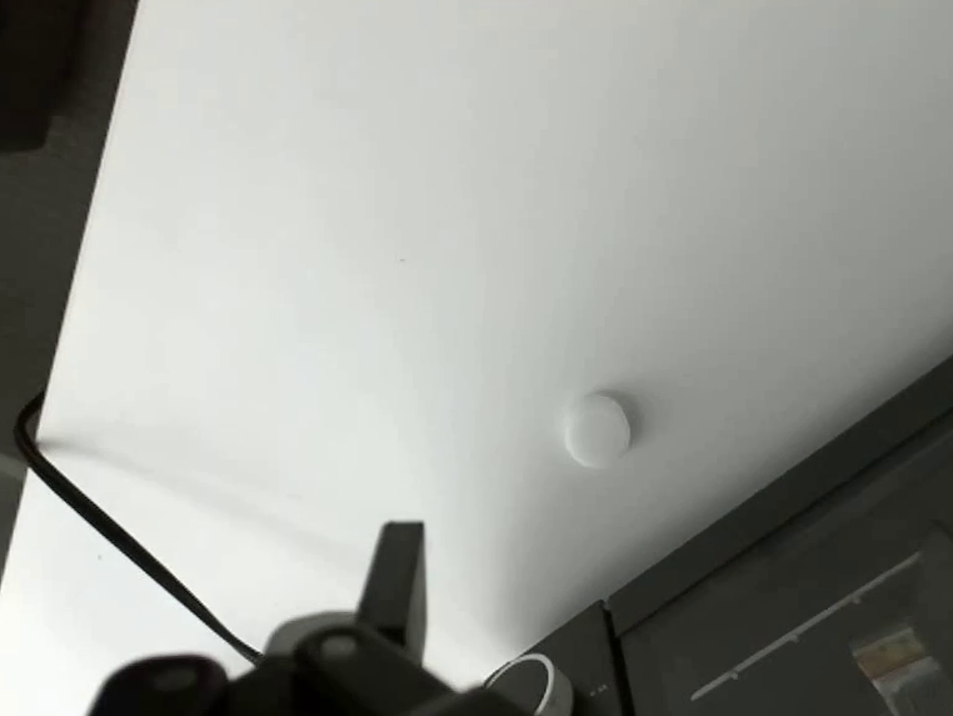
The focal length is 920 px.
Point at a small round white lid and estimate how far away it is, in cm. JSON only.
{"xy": [598, 429], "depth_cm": 36.6}
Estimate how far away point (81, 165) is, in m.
1.133
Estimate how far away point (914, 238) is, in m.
0.333
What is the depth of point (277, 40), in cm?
33.0
